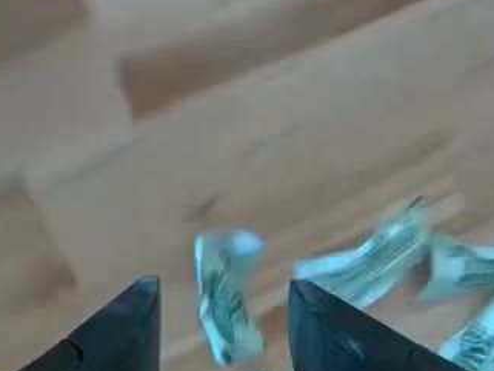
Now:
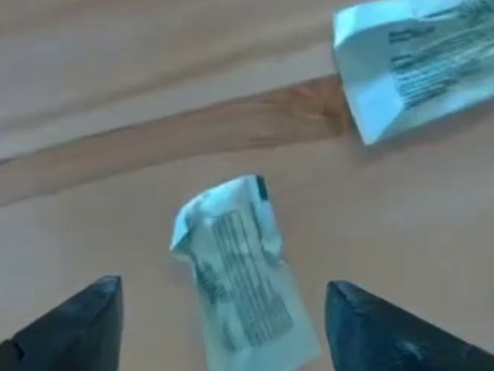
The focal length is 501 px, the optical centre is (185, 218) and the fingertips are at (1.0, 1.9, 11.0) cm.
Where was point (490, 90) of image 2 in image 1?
[386, 289]
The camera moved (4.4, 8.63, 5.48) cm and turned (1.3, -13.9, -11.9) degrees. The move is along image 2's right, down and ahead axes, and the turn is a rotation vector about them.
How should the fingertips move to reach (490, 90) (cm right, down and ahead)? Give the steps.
Same point in image 1: (386, 289)
Lens distortion: small
Corrected for the turn = (386, 289) rotated by (-1.3, 13.9, 11.9) degrees = (522, 371)
Disparity in y = 371 − 90 = 281 px
Pixels from centre = 371 − 218 = 153 px
Depth = (focal length × move down − pixels from centre × move ahead) / disparity = (501 × 8.63 − 153 × 5.48) / 281 = (4323.63 − 838.44) / 281 = 3485.19 / 281 = 12.4 cm
Right of the camera = (x − centre x) × depth / focal length = (490 − 185) × 12.4 / 501 = 7.5 cm
Down from the camera = (y − centre y) × depth / focal length = (90 − 218) × 12.4 / 501 = -3.2 cm
Offset = (right, down, depth) − fingertips = (7.5, -3.2, 12.4) − (1.0, 1.9, 11.0) = (6.5, -5.1, 1.4) cm
Would the fingertips close on that exact spot? no
